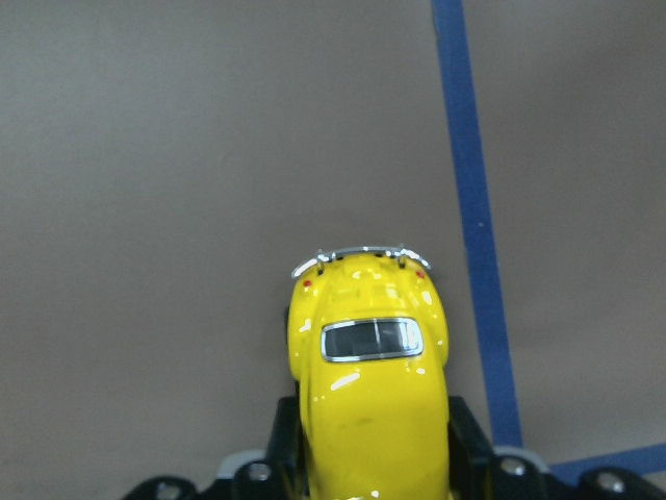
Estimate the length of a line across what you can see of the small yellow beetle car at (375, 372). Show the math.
True size ≈ 4.2 cm
Endpoints: (293, 374), (443, 372)
Size in the image = √((443 − 293)² + (374 − 372)²) = 150 px
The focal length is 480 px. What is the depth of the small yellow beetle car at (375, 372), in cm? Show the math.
Distance from the camera = focal length × true size / size in the image = 480 × 4.2 / 150 = 13.4 cm
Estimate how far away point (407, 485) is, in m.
0.12
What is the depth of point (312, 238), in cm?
15.6
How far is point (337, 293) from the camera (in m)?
0.14
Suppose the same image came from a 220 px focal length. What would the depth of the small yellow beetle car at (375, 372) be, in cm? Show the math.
Distance from the camera = focal length × true size / size in the image = 220 × 4.2 / 150 = 6.2 cm
